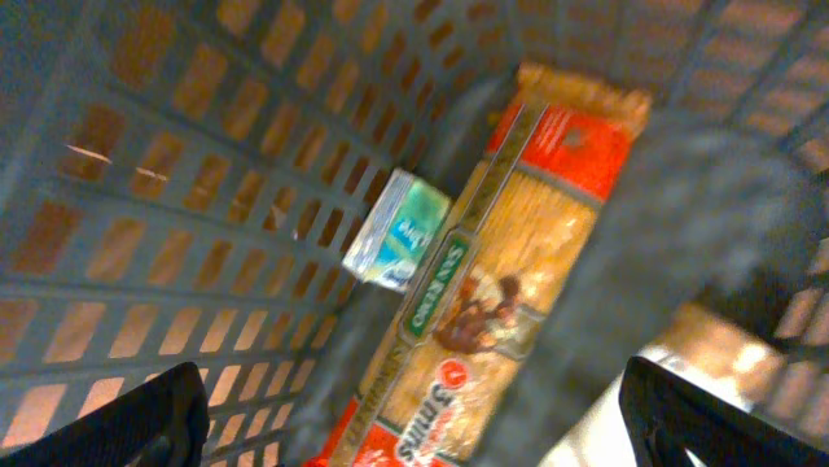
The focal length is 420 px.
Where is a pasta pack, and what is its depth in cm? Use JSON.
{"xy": [456, 345], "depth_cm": 25.9}
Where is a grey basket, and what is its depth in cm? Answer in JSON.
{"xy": [205, 149], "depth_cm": 17.9}
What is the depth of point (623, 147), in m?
0.26
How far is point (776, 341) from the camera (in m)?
0.20
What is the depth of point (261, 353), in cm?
26.6
